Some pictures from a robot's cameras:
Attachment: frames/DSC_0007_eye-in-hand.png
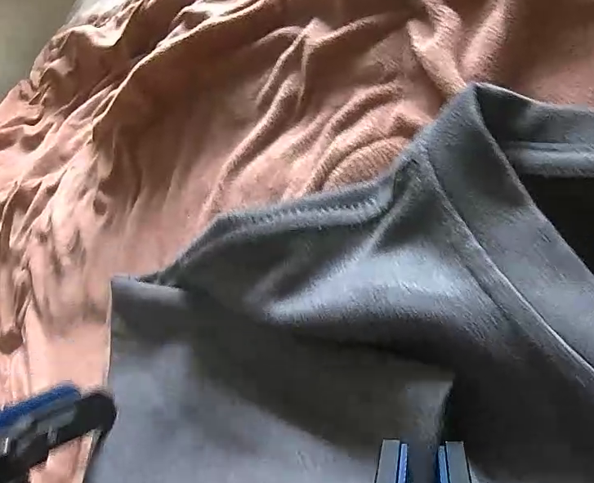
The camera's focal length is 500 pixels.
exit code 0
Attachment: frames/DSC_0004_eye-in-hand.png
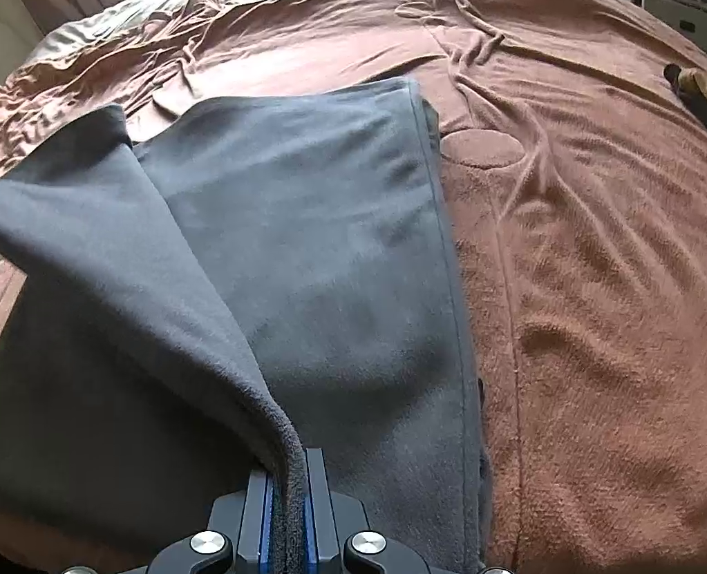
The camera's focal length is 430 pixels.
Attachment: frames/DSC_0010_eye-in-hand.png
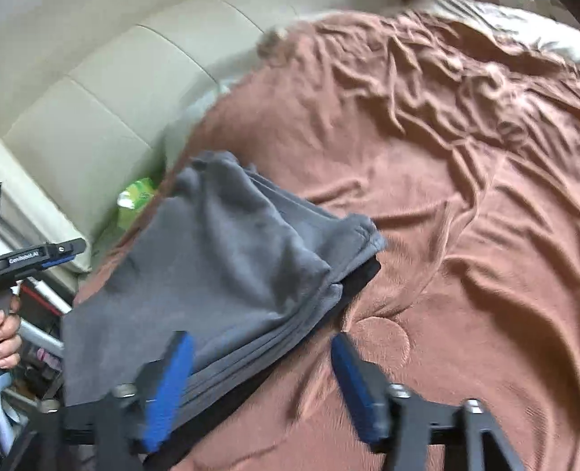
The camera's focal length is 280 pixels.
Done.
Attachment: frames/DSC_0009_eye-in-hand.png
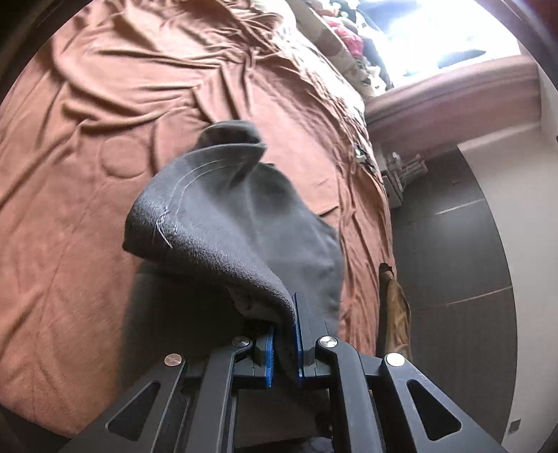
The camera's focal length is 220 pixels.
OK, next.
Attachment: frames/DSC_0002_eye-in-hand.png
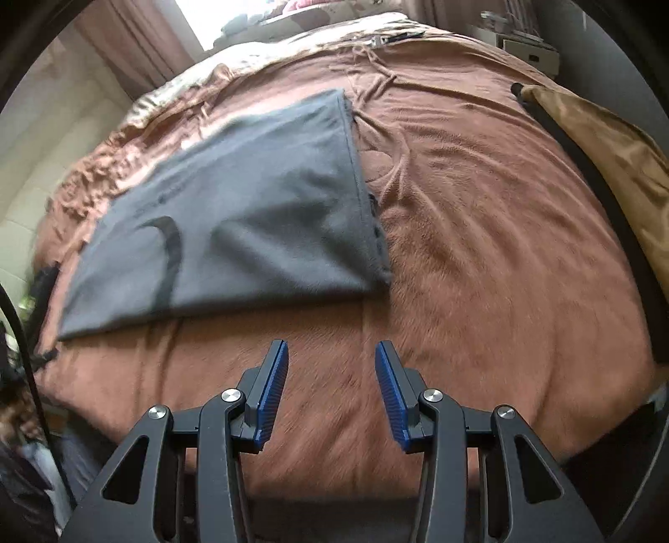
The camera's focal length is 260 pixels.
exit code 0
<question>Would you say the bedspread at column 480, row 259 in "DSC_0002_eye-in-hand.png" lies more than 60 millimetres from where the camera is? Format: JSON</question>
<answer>{"value": true}</answer>
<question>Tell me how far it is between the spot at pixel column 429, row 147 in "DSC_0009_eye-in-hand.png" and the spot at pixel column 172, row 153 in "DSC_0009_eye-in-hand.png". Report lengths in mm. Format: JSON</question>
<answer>{"value_mm": 1811}</answer>
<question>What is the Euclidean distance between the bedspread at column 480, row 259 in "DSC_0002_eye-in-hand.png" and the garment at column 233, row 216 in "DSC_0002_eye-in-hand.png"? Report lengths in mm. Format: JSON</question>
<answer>{"value_mm": 188}</answer>
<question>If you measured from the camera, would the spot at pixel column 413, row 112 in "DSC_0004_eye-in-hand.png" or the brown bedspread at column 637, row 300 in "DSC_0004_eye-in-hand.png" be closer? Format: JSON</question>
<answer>{"value": "brown bedspread at column 637, row 300 in \"DSC_0004_eye-in-hand.png\""}</answer>
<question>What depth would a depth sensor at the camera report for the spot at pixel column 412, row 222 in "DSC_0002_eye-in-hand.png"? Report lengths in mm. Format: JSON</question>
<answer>{"value_mm": 154}</answer>
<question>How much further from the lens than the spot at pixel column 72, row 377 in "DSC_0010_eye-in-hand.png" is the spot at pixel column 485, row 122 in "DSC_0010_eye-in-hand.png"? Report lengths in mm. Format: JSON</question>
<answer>{"value_mm": 68}</answer>
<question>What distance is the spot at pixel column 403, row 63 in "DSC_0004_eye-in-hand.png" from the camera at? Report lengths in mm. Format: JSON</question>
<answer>{"value_mm": 383}</answer>
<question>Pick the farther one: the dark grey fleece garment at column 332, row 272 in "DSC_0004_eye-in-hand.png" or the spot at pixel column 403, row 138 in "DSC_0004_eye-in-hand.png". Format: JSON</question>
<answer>{"value": "spot at pixel column 403, row 138 in \"DSC_0004_eye-in-hand.png\""}</answer>
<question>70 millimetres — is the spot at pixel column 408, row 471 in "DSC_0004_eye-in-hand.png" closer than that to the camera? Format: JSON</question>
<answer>{"value": false}</answer>
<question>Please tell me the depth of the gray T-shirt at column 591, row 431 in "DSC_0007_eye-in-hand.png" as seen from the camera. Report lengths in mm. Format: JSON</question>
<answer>{"value_mm": 94}</answer>
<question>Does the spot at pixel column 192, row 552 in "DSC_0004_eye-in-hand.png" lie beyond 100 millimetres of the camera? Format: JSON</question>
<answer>{"value": false}</answer>
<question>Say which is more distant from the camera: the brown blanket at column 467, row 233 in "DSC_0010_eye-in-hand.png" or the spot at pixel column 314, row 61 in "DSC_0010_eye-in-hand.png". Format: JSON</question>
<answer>{"value": "spot at pixel column 314, row 61 in \"DSC_0010_eye-in-hand.png\""}</answer>
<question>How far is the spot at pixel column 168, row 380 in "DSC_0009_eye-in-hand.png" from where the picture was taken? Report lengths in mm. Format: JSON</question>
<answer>{"value_mm": 45}</answer>
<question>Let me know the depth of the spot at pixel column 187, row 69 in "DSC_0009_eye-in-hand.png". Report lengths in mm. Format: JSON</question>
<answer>{"value_mm": 247}</answer>
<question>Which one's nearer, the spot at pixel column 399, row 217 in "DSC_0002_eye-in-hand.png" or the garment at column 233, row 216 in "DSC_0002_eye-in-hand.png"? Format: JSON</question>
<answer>{"value": "spot at pixel column 399, row 217 in \"DSC_0002_eye-in-hand.png\""}</answer>
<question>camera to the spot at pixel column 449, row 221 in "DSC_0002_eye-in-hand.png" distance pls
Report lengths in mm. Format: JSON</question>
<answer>{"value_mm": 148}</answer>
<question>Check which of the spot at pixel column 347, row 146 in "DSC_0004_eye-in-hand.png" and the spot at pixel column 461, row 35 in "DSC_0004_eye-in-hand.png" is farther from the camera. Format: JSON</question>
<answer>{"value": "spot at pixel column 461, row 35 in \"DSC_0004_eye-in-hand.png\""}</answer>
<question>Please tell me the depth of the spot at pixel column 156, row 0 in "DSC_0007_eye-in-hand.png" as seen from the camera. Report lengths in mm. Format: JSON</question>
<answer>{"value_mm": 482}</answer>
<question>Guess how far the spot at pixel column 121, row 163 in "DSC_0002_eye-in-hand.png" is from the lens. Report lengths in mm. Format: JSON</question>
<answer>{"value_mm": 497}</answer>
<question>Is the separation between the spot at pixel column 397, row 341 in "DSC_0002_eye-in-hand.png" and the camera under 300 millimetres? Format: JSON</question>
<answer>{"value": true}</answer>
